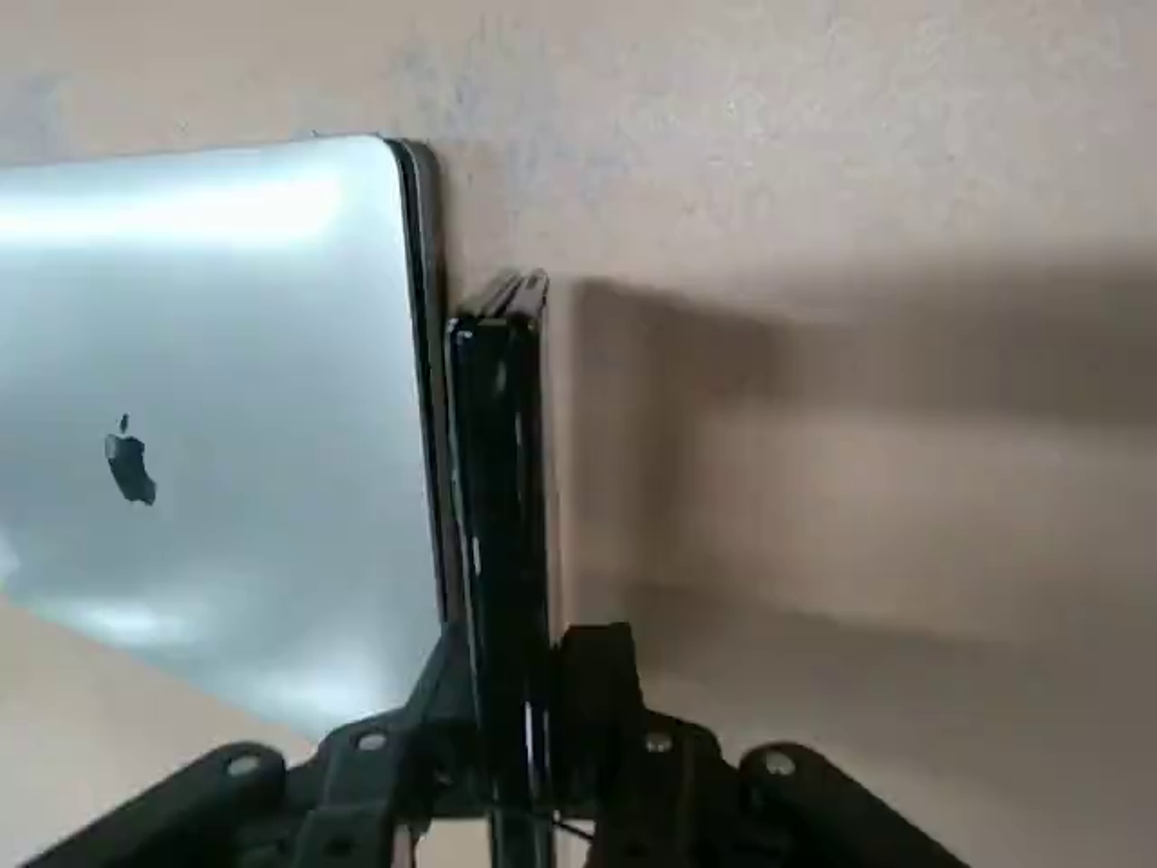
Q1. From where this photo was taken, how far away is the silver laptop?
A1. 240 millimeters

